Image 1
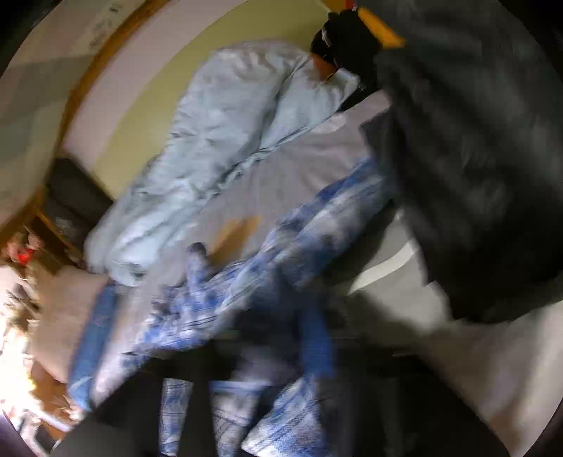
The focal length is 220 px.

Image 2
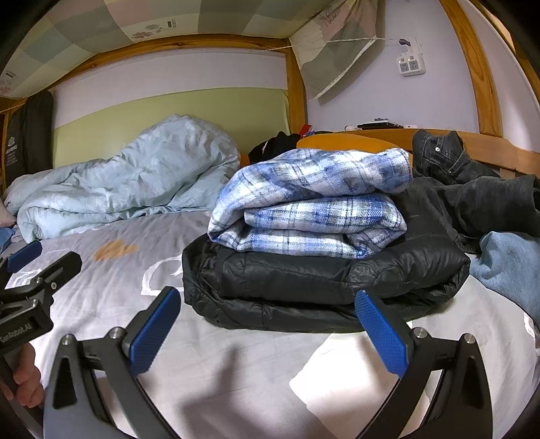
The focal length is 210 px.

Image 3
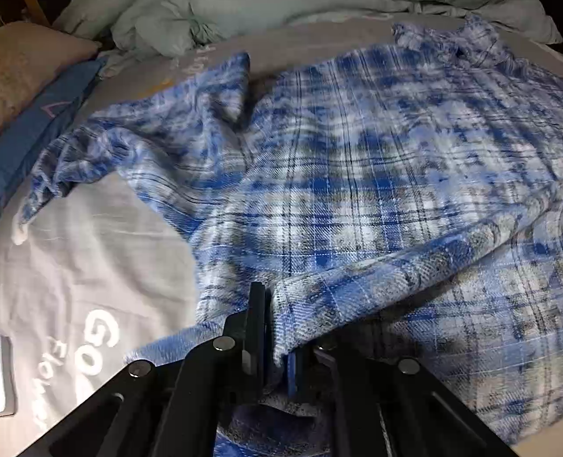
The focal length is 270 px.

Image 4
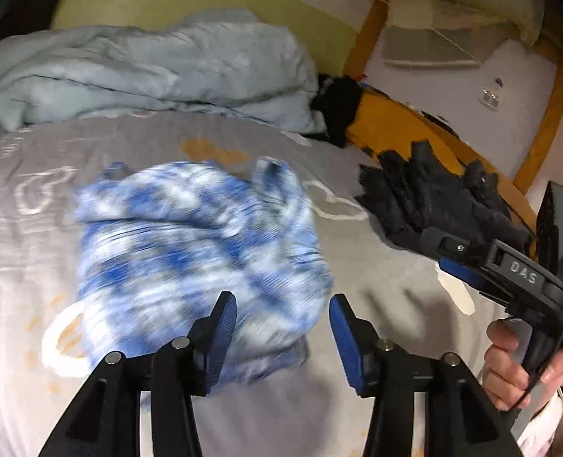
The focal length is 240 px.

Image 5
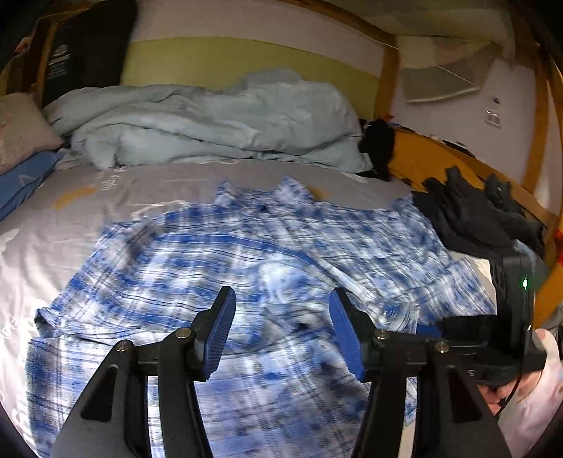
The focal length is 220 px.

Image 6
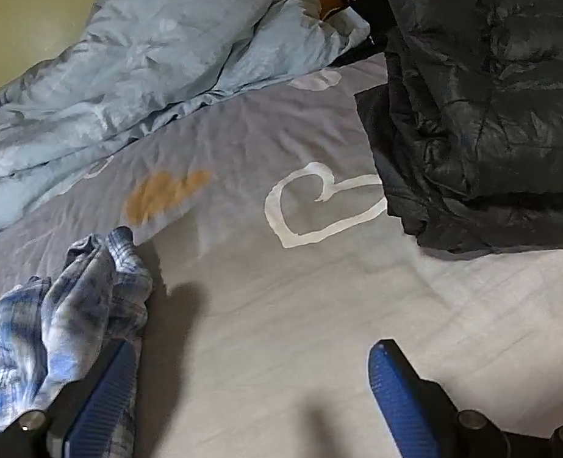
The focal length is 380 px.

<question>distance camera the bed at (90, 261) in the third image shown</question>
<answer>18.6 centimetres or so.</answer>
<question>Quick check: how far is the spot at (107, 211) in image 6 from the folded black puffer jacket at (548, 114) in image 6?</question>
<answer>Around 54.3 centimetres.</answer>
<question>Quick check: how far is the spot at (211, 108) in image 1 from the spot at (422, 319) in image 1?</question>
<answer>Around 61.2 centimetres, point to point.</answer>
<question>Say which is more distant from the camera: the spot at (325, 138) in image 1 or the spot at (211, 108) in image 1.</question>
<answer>The more distant is the spot at (211, 108) in image 1.</answer>
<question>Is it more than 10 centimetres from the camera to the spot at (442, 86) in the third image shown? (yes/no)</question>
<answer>Yes.</answer>
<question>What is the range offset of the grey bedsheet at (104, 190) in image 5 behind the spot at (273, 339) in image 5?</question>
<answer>Roughly 21.5 centimetres.</answer>
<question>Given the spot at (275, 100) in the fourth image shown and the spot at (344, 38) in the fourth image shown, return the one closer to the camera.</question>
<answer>That's the spot at (275, 100) in the fourth image shown.</answer>
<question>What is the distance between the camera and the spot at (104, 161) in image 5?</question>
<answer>47.6 centimetres or so.</answer>
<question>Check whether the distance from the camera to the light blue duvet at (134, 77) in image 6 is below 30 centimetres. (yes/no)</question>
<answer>No.</answer>
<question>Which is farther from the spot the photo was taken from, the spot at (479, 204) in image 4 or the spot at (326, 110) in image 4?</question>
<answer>The spot at (326, 110) in image 4 sits farther back.</answer>
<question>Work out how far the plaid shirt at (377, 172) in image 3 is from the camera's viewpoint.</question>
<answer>17.2 centimetres.</answer>
